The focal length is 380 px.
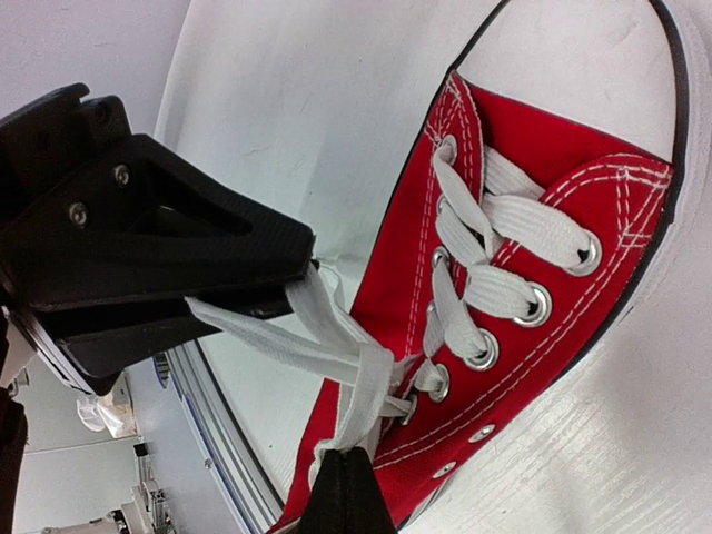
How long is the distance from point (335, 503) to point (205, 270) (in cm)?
6.0

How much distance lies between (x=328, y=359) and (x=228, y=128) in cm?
27.1

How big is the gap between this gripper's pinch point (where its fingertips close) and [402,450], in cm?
1.3

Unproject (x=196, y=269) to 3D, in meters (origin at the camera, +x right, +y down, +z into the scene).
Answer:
(-0.036, 0.000, 0.086)

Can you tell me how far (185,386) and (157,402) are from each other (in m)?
0.202

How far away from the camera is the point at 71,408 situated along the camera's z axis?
126.1 centimetres

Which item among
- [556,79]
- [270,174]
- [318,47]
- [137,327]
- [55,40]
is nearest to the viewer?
[556,79]

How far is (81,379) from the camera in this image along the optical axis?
0.105 meters

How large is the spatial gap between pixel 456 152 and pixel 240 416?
29.0cm

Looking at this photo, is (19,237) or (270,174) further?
(270,174)

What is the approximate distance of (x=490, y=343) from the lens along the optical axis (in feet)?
0.269

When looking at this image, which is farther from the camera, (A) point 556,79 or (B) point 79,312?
(B) point 79,312

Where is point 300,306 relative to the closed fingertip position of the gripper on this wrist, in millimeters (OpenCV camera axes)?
(-14, -42, 2)

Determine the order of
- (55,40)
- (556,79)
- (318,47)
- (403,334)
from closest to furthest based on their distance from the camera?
(556,79), (403,334), (318,47), (55,40)

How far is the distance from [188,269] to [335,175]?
0.127 meters

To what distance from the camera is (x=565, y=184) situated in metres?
0.070

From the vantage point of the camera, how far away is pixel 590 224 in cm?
6.8

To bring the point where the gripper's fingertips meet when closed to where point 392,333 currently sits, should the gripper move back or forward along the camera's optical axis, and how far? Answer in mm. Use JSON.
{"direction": "forward", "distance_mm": 39}

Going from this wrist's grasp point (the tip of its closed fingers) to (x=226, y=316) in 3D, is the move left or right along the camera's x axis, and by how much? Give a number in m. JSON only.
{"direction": "left", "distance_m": 0.032}

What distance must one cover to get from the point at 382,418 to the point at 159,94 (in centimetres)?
58.1

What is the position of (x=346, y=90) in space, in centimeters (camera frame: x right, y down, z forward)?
(-0.1, -9.4, 18.9)

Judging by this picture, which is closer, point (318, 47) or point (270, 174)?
point (318, 47)

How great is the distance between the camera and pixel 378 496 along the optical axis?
0.069m

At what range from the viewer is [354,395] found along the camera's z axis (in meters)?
0.091

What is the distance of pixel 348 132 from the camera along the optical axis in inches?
7.46

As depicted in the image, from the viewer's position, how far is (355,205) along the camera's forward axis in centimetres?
18.8

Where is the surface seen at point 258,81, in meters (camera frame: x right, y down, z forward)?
(-0.067, -0.141, 0.262)
